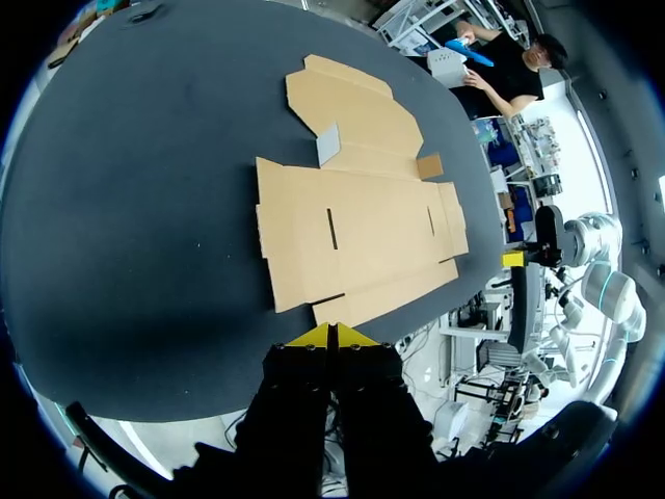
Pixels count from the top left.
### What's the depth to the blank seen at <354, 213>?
Estimated at 9.8 inches.

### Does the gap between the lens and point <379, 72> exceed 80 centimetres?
no

